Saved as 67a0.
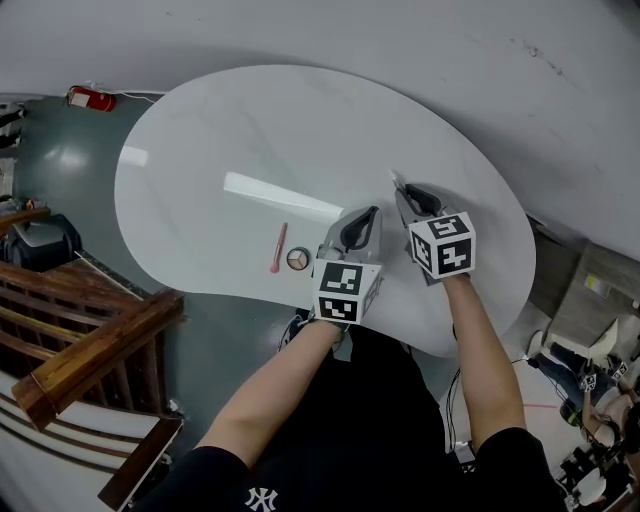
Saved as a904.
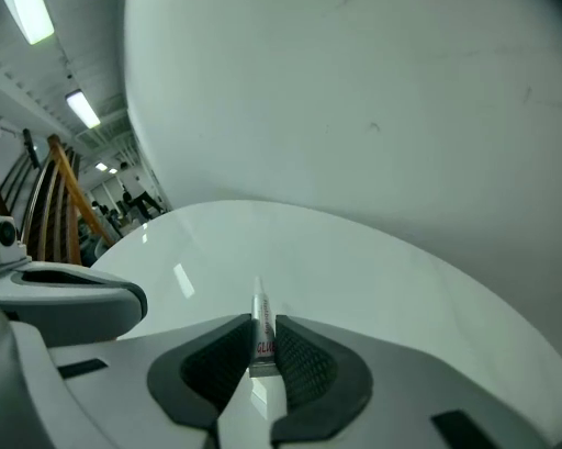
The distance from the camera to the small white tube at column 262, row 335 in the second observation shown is 3.8 inches.
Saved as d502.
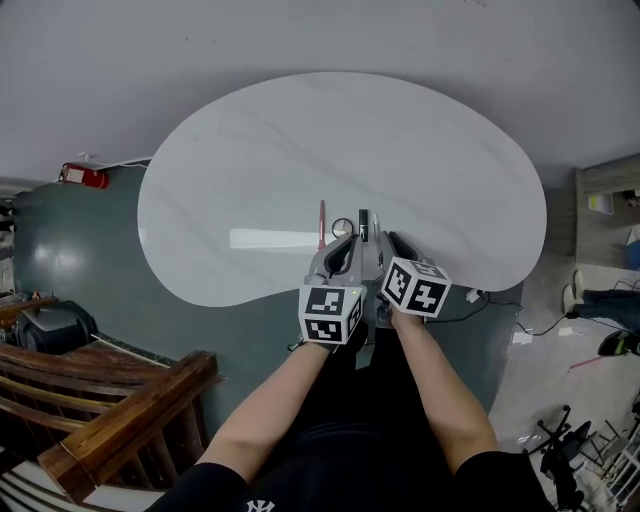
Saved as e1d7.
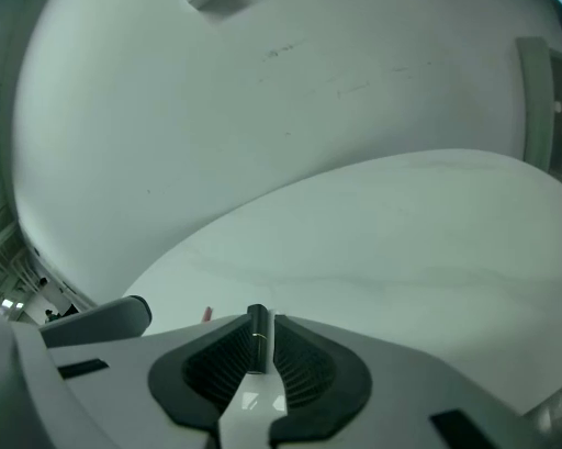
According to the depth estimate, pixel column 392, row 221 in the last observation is 8.3 inches from the camera.
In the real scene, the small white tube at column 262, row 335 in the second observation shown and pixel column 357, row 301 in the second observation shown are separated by 3.7 inches, point to point.
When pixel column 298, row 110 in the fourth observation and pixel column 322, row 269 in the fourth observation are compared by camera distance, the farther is pixel column 298, row 110 in the fourth observation.
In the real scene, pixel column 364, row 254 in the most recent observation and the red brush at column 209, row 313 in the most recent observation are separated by 9.2 inches, point to point.
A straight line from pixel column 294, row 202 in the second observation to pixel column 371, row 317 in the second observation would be 9.9 inches long.
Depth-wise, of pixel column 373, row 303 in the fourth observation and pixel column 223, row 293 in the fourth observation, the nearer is pixel column 373, row 303 in the fourth observation.
